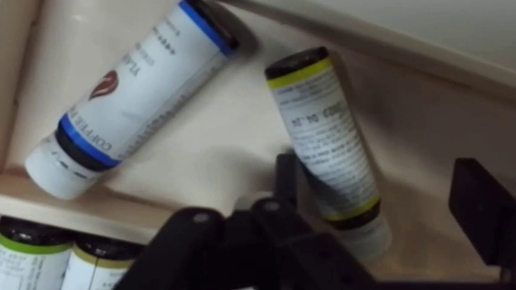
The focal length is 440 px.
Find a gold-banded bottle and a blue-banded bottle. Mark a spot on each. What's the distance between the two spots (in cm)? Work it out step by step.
Gold-banded bottle: pixel (88, 286), depth ≈ 15.0 cm
Blue-banded bottle: pixel (144, 92), depth ≈ 13.8 cm
Difference in the image plane ≈ 6.8 cm
Depth difference = 15.0 - 13.8 = 1.2 cm
Total distance = √(difference in the image plane² + depth difference²) = √(6.8² + 1.2²) = 6.9 cm
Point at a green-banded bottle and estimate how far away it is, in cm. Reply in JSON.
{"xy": [22, 286], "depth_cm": 14.5}
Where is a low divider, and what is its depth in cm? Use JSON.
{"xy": [70, 211], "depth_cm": 14.4}
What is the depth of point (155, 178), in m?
0.164
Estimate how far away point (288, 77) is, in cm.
14.8
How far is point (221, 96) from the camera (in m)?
0.162
